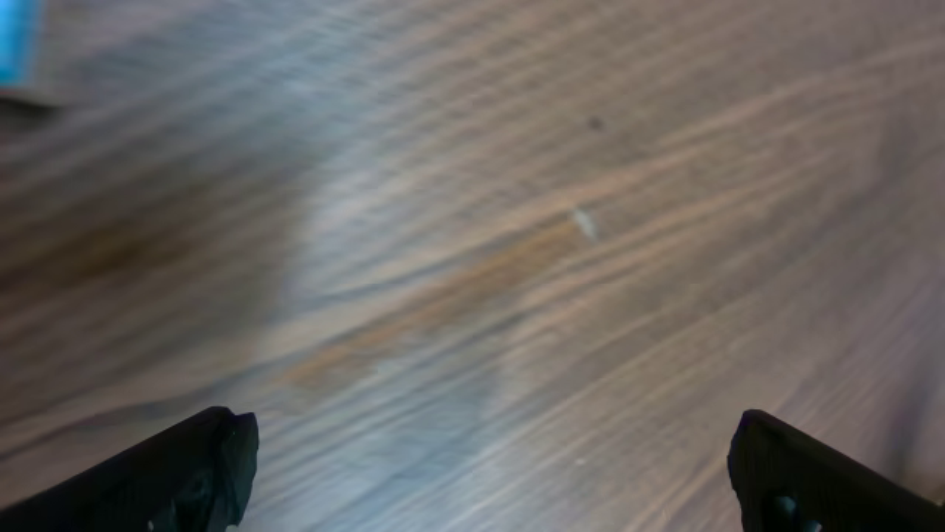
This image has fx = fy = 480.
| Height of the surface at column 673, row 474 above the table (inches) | 0.0 |
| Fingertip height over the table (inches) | 2.9 |
